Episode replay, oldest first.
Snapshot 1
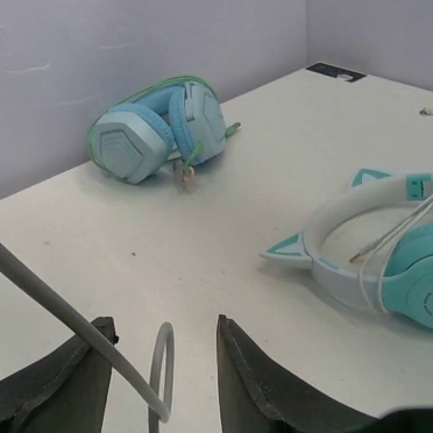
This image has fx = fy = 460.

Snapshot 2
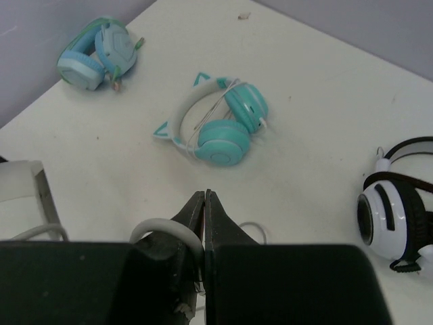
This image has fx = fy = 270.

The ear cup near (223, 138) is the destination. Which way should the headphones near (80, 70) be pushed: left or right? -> Right
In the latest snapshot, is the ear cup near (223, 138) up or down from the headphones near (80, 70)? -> Down
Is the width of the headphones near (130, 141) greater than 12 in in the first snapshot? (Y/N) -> N
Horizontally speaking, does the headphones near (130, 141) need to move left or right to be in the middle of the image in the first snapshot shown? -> Right
